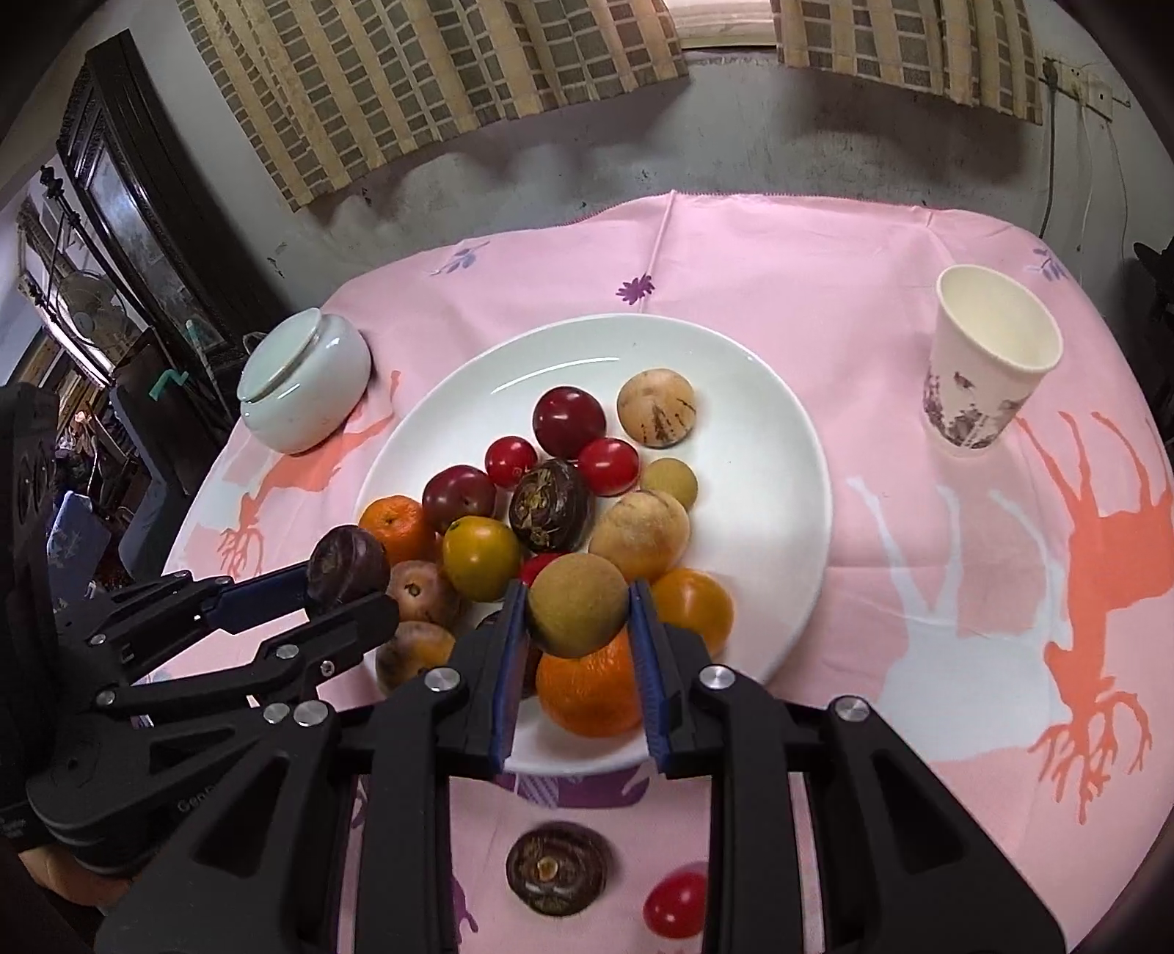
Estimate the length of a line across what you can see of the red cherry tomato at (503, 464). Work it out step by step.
True size: about 2.7 cm
Edge pixels: (491, 478), (524, 440)
Apparent size = sqrt((524 - 491)^2 + (478 - 440)^2) = 50 px
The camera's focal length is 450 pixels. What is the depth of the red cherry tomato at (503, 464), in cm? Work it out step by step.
Distance from the camera = focal length * true size / apparent size = 450 * 2.7 / 50 = 24.3 cm
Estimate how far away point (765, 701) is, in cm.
7.0
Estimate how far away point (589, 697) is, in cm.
15.0
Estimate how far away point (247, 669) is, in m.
0.08
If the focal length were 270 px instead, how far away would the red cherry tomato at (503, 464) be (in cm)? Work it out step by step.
Distance from the camera = focal length * true size / apparent size = 270 * 2.7 / 50 = 14.6 cm
